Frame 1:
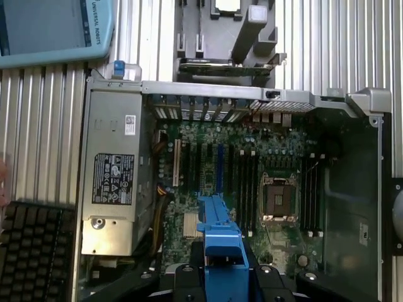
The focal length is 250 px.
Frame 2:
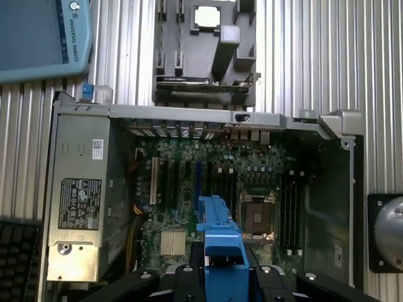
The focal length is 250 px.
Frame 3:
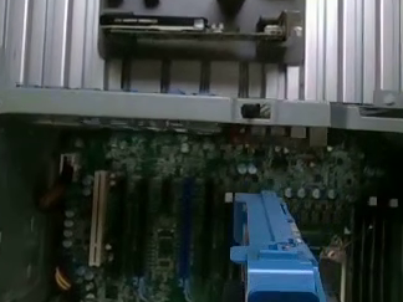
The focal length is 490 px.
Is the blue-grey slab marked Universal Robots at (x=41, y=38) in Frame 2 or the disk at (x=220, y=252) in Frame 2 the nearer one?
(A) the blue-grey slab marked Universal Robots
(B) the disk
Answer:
(B)
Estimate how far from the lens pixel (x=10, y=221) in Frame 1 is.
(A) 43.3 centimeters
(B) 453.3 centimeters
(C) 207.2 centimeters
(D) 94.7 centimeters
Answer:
(A)
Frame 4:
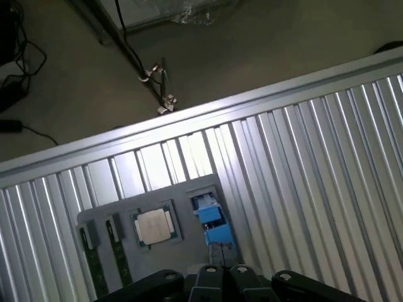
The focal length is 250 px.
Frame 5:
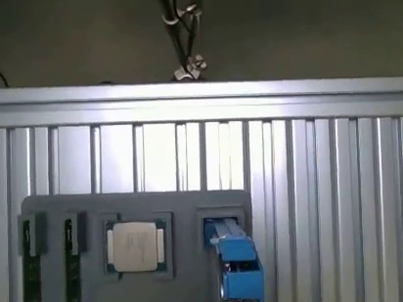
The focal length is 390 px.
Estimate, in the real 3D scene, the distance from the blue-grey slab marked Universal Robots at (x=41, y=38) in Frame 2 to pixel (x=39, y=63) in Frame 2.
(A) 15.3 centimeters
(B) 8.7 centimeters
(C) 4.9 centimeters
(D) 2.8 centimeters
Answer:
(C)
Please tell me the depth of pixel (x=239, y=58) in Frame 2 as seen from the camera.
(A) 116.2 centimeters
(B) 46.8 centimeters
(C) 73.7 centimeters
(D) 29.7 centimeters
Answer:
(B)
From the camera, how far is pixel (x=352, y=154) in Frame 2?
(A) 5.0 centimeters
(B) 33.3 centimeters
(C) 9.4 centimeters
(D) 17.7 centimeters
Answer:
(B)
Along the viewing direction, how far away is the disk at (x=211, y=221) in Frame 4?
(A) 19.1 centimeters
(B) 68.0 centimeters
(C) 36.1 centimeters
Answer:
(A)
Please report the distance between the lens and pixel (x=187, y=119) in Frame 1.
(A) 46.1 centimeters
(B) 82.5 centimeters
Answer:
(A)
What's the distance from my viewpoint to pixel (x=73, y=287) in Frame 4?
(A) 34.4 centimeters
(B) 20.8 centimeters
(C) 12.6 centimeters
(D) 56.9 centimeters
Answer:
(A)
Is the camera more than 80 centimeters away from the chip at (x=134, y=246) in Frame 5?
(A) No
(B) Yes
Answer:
(A)
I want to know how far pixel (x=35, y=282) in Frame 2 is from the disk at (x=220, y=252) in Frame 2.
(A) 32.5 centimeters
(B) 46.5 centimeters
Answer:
(B)
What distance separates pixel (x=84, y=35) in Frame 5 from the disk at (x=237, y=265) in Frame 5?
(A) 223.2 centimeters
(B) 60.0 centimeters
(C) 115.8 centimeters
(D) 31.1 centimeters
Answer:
(C)
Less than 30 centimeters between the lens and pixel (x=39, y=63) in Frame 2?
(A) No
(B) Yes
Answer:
(A)
